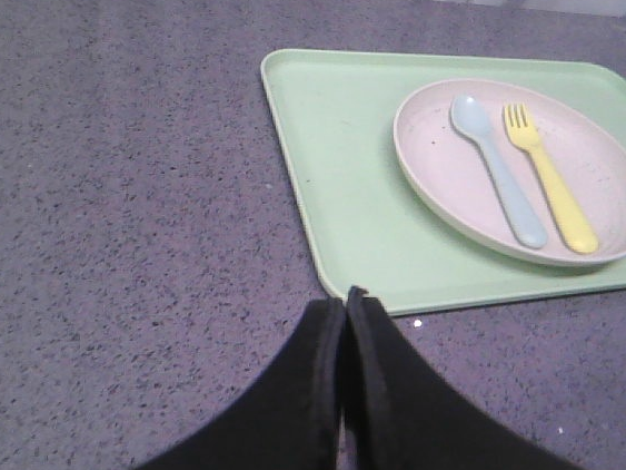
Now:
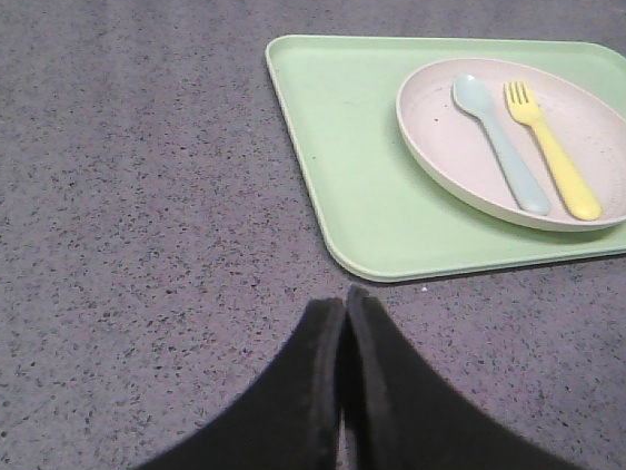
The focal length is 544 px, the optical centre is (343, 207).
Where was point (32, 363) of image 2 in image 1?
[10, 402]
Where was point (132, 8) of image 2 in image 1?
[125, 15]
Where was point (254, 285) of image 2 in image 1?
[243, 317]
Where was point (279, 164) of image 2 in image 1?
[272, 186]
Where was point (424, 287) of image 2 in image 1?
[417, 321]
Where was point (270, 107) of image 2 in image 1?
[265, 125]
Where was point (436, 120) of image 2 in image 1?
[433, 143]
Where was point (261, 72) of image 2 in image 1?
[256, 87]
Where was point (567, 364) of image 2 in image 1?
[561, 405]
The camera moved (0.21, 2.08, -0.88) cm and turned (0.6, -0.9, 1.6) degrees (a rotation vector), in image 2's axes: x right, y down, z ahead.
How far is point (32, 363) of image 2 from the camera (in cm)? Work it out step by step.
In image 1: (10, 402)
Lens distortion: small
With the camera's turn undone = (10, 402) rotated by (-0.6, 0.9, -1.6) degrees = (26, 416)
Parallax in y = 416 - 363 = 53 px
Pixels from centre = 416 - 207 = 209 px
Depth = (focal length * move down - pixels from centre * move ahead) / parallax = (544 * 2.08 - 209 * (-0.88)) / 53 = (1131.52 - (-183.92)) / 53 = 1315.44 / 53 = 24.8 cm
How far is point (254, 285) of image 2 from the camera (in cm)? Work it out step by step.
In image 1: (243, 317)
Lens distortion: small
With the camera's turn undone = (243, 317) rotated by (-0.6, 0.9, -1.6) degrees = (255, 325)
Parallax in y = 325 - 285 = 40 px
Pixels from centre = 325 - 207 = 118 px
Depth = (focal length * move down - pixels from centre * move ahead) / parallax = (544 * 2.08 - 118 * (-0.88)) / 40 = (1131.52 - (-103.84)) / 40 = 1235.36 / 40 = 30.9 cm
